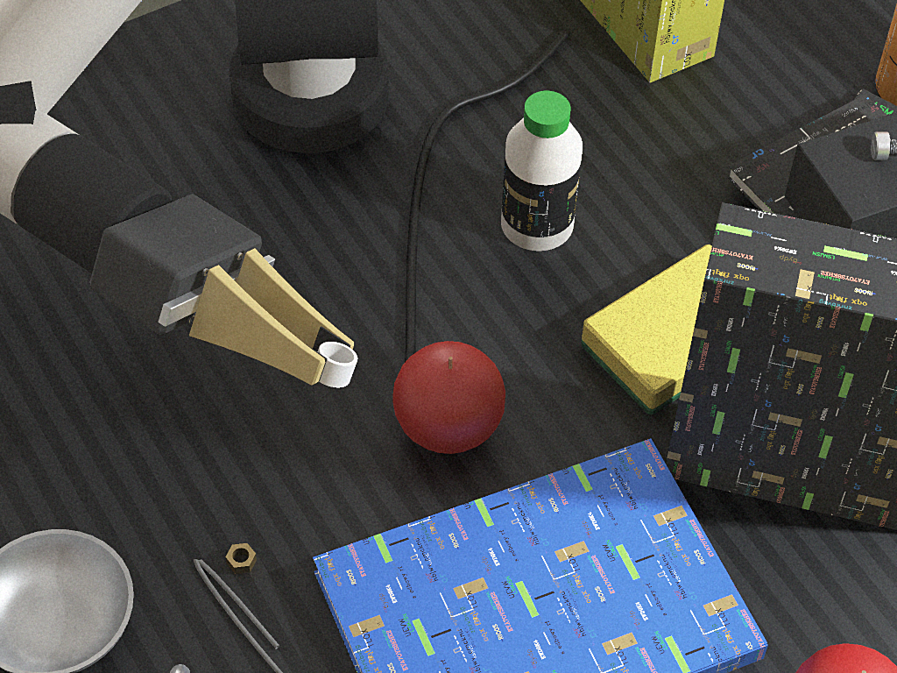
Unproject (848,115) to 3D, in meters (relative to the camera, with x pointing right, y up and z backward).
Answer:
(0.287, 0.159, -1.384)

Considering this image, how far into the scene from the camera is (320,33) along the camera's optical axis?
130.3 cm

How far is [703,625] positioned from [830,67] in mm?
495

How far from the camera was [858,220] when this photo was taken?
4.122 feet

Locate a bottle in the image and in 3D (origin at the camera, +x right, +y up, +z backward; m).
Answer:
[541, 174], at (0.061, 0.106, -1.269)

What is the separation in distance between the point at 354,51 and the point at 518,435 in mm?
292

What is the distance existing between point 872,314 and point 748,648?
222mm

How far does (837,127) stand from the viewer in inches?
54.21

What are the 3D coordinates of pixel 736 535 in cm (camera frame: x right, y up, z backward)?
(18.0, -12.4, -120.3)

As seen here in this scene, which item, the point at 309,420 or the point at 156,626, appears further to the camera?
the point at 309,420

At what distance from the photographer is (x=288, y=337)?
1109 millimetres

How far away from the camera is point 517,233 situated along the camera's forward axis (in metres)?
1.326

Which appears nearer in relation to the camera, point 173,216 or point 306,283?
point 173,216

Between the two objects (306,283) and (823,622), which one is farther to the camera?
(306,283)

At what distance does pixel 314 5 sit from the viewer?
50.86 inches

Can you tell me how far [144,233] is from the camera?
1.131m

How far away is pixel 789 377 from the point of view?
1.111m

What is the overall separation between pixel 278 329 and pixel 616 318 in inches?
10.26
